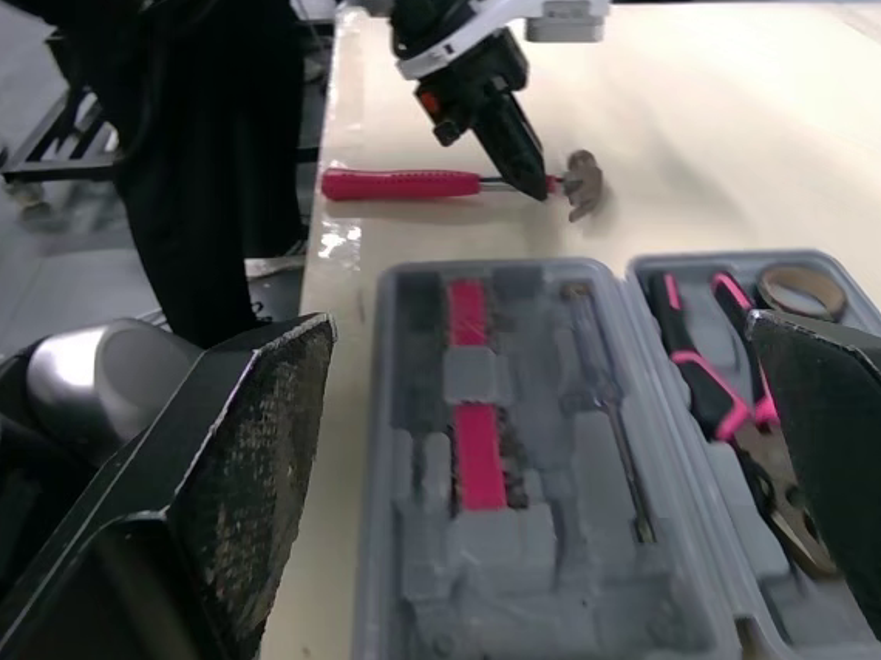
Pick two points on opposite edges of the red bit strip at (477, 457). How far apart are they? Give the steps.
Actual size ≈ 1.5 cm
Opposite edges: (458, 459), (498, 455)
Size in the image = √((498 - 458)² + (459 - 455)²) = 40 px
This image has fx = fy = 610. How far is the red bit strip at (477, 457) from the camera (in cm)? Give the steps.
Depth = focal length × actual size / size in the image = 610 × 1.5 / 40 = 22.9 cm
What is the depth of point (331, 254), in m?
0.354
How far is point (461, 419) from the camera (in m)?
0.243
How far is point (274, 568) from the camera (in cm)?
7.3
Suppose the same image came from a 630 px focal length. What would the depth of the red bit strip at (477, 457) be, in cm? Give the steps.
Depth = focal length × actual size / size in the image = 630 × 1.5 / 40 = 23.6 cm
